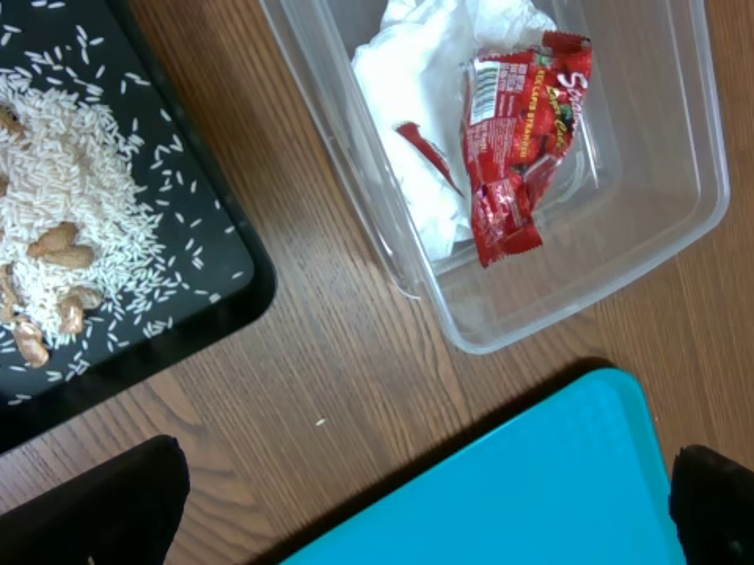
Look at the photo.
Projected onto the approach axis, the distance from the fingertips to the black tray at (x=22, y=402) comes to 14.6 cm.
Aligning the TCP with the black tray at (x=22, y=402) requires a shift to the left.
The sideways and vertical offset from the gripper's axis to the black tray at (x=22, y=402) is 22.2 cm to the left and 10.6 cm down.
